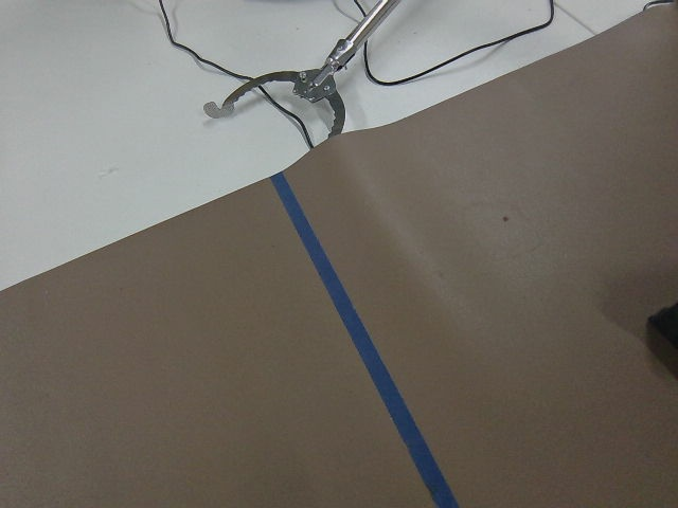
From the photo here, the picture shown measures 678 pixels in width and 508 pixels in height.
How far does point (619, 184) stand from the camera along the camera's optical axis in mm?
324

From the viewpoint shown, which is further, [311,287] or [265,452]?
[311,287]

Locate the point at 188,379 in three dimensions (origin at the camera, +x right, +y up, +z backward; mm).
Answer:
(-91, -73, -294)

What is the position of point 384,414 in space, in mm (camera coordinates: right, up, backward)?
(24, -86, -268)

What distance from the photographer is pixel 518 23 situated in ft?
1.915

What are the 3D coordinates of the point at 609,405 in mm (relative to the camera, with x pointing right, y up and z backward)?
(140, -77, -255)

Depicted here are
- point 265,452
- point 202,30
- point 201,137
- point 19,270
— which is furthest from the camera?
point 202,30

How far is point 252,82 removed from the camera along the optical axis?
558 millimetres

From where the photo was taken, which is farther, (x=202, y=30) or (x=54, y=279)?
(x=202, y=30)

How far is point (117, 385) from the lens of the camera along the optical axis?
0.298 meters

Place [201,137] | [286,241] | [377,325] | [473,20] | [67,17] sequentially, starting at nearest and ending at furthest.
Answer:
[377,325], [286,241], [201,137], [473,20], [67,17]

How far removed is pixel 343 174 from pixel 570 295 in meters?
0.170

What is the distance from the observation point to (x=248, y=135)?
540mm

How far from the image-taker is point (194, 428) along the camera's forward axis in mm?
279

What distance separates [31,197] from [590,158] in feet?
1.778

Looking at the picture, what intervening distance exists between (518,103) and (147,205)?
0.363 metres

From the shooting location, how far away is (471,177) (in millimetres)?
343

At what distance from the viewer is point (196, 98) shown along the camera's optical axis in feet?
1.914

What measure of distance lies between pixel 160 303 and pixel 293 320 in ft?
0.301

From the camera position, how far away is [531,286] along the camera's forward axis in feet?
0.968

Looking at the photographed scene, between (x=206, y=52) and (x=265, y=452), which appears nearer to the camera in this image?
(x=265, y=452)

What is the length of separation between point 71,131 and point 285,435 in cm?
48.8

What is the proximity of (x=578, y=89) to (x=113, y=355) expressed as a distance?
37.9 cm
